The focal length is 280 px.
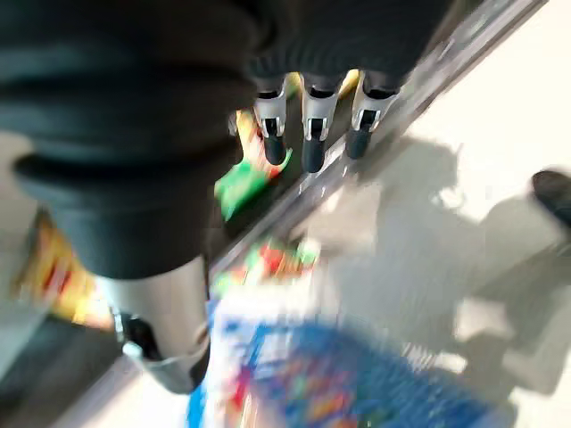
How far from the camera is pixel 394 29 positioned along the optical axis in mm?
65

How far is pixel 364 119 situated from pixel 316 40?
102mm

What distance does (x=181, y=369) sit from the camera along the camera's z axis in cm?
12.0

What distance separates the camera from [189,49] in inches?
1.93

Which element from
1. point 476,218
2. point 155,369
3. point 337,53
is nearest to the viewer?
point 337,53

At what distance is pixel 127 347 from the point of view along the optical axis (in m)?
0.104

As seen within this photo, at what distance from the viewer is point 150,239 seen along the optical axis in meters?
0.076

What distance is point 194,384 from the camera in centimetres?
13.3

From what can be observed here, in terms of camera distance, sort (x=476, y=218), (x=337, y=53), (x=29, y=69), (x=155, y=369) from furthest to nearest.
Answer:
(x=476, y=218), (x=155, y=369), (x=337, y=53), (x=29, y=69)

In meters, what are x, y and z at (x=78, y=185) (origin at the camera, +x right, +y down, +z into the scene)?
(-0.042, -0.009, 0.061)

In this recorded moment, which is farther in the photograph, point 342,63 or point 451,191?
point 451,191

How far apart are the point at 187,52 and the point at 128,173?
28mm

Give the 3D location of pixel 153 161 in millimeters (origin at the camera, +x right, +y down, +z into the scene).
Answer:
(-25, -14, 61)

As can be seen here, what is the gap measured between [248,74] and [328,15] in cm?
2.0

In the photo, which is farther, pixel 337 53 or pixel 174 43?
pixel 337 53

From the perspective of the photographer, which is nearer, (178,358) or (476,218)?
(178,358)

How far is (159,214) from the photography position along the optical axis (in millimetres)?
72

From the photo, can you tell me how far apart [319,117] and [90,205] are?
0.443ft

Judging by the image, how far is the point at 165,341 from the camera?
108 millimetres

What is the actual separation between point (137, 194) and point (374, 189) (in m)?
0.601

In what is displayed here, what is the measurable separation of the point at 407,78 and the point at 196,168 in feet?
0.263

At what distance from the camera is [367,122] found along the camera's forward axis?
16.0cm

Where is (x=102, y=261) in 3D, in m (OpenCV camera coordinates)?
(-0.047, 0.010, 0.079)
